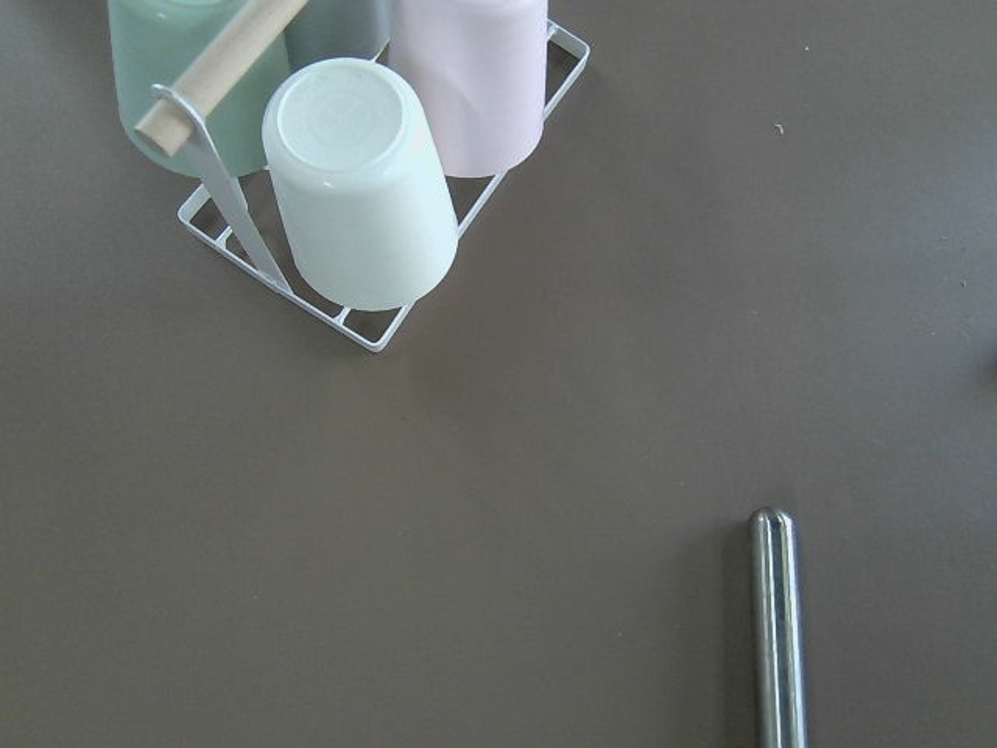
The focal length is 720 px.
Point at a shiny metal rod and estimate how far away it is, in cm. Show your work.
Location: (773, 529)
Endpoints: (756, 629), (799, 627)
Span in pixels = √((799 − 756)² + (629 − 627)²) = 43 px
True span ≈ 2.2 cm
Distance from the camera = focal length × true span ÷ span in pixels = 720 × 2.2 ÷ 43 = 36.8 cm
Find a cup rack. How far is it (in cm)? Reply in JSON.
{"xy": [220, 187], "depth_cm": 28.5}
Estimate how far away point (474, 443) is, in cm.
39.6
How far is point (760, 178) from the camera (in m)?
0.446
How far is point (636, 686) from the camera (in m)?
0.376
